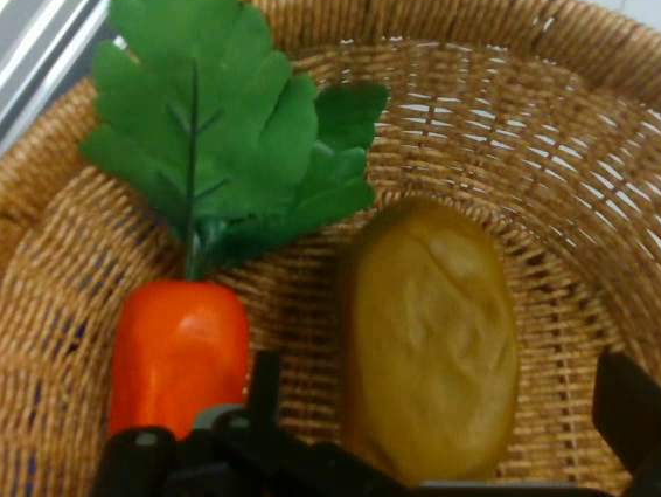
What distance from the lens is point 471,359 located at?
0.188 meters

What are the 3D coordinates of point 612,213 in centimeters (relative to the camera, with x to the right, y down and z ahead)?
(9.4, -1.2, 24.0)

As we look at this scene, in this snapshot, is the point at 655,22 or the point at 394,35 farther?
the point at 655,22

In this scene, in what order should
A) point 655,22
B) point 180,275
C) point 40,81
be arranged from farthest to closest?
1. point 40,81
2. point 655,22
3. point 180,275

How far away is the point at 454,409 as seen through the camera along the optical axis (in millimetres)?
184

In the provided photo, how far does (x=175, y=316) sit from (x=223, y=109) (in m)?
0.065

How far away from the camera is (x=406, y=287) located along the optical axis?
0.194 meters

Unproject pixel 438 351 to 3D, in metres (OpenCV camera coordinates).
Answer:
(0.029, 0.027, 0.188)

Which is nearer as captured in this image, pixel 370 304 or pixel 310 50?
pixel 370 304

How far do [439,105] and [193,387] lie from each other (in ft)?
0.412

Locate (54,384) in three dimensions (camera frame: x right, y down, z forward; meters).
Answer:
(-0.090, 0.044, 0.231)

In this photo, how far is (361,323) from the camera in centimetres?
19.3

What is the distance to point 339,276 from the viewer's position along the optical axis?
21.6 cm

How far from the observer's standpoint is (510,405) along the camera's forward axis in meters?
0.189

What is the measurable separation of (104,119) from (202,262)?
0.054m

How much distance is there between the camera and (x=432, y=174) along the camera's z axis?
26.0 cm

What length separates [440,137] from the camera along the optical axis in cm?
25.5

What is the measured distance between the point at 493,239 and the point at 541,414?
63 millimetres

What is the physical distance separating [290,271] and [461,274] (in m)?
0.080

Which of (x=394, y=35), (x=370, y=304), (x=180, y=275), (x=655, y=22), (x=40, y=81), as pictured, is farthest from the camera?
(x=40, y=81)

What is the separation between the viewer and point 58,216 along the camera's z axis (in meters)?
0.220

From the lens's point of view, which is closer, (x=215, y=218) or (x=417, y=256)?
(x=417, y=256)
